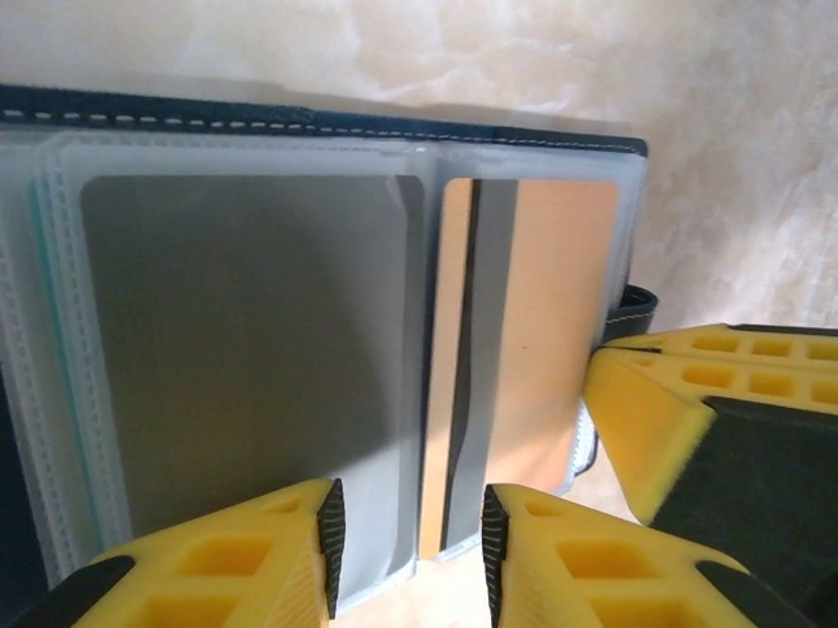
- To increase the gap between the orange card at [557, 327] and the grey card at [249, 353] by moving only the orange card at [557, 327], do I sweep it left or right in the image?
- right
- Suppose the image were accidentally flipped horizontally. Would the grey card at [249, 353] then show up to the left or right of the orange card at [557, 327]?
- right
- Towing the grey card at [249, 353] and the orange card at [557, 327] away from the lens together, is the grey card at [249, 353] the trailing one?
- yes
- Suppose a radar at the camera lens pinged once. Would the echo off the grey card at [249, 353] arrive before the echo off the orange card at [557, 327]?
- yes
